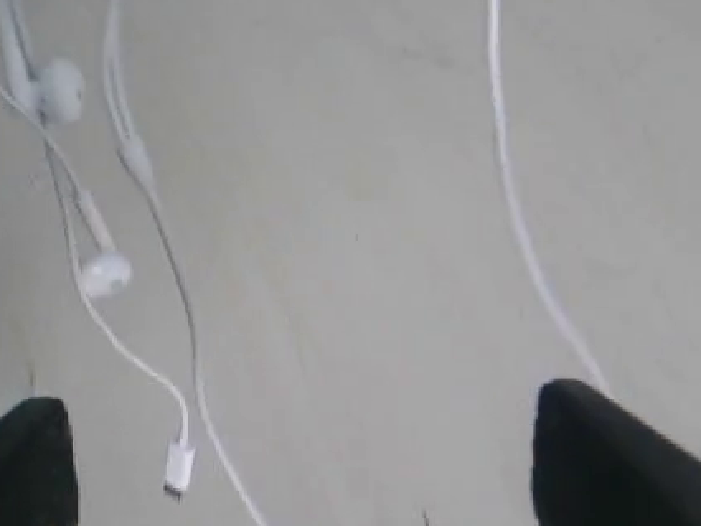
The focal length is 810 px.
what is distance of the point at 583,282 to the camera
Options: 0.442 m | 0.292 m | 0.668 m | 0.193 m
0.442 m
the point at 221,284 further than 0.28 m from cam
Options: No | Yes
Yes
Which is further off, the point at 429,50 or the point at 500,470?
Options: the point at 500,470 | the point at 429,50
the point at 429,50
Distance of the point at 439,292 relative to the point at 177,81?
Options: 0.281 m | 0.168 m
0.281 m
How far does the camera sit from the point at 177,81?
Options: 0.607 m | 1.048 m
0.607 m
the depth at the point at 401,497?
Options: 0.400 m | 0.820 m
0.400 m
